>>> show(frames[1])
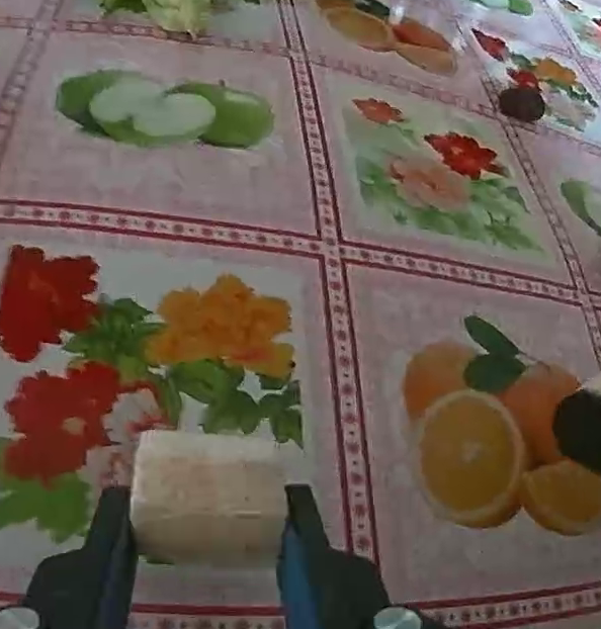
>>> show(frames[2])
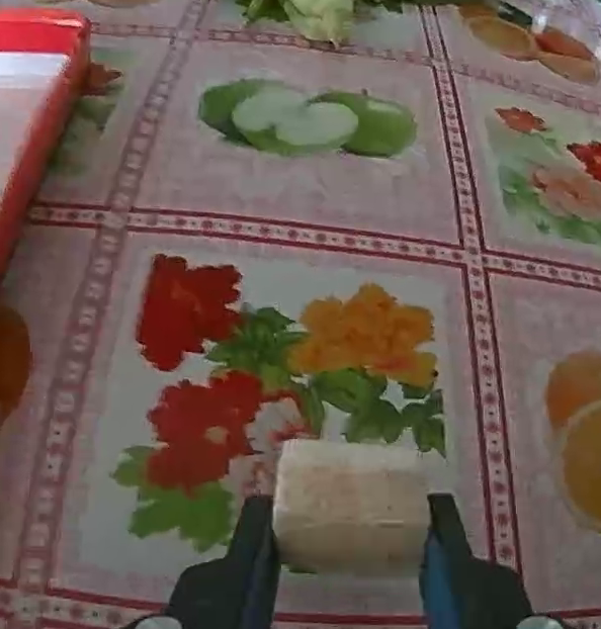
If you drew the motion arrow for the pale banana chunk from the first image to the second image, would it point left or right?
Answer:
Right
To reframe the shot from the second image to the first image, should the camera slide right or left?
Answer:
Right
